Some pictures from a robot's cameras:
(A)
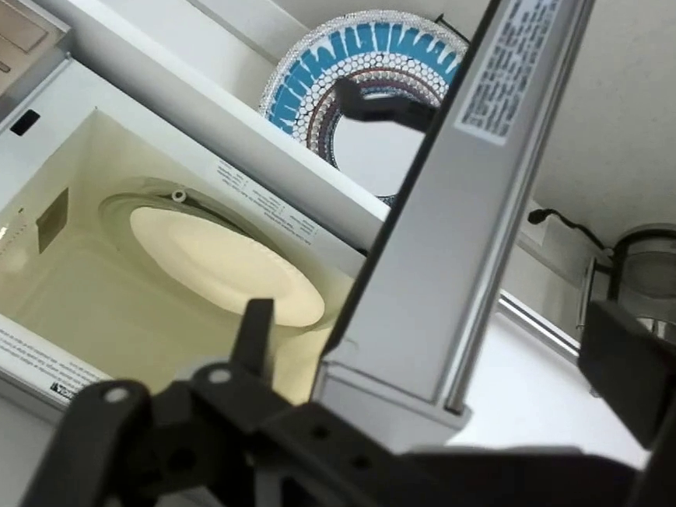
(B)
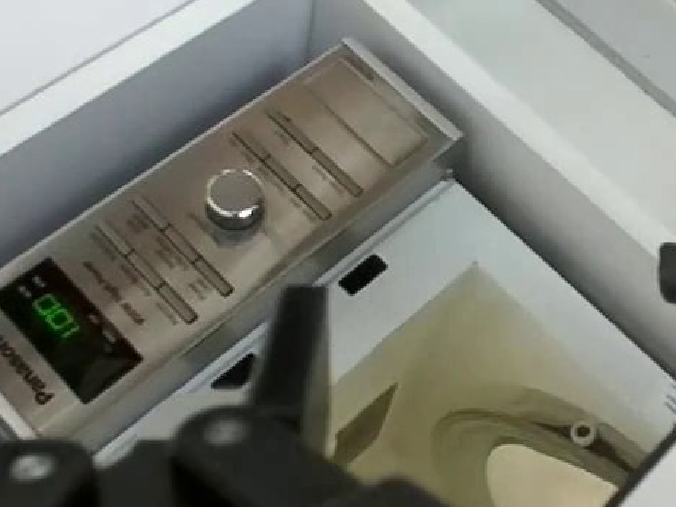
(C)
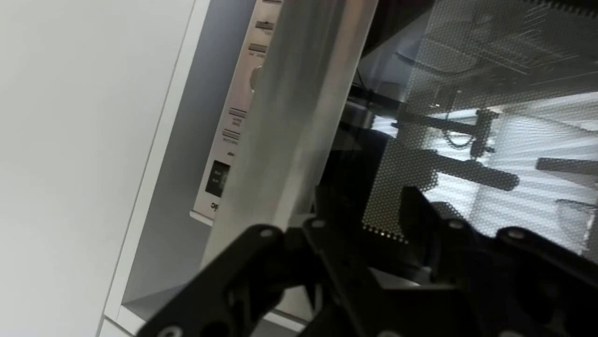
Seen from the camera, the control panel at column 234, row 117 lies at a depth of 0.33 metres.
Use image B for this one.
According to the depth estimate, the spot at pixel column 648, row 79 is 1.03 metres from the camera.
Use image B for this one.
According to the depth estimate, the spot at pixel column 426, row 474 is 0.73 metres from the camera.
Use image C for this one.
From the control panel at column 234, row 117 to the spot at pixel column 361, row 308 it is 0.28 metres.
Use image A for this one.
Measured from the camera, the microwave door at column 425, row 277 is 0.15 metres away.
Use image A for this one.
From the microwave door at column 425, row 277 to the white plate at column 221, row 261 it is 0.50 metres.
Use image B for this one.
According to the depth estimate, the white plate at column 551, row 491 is 0.60 metres from the camera.
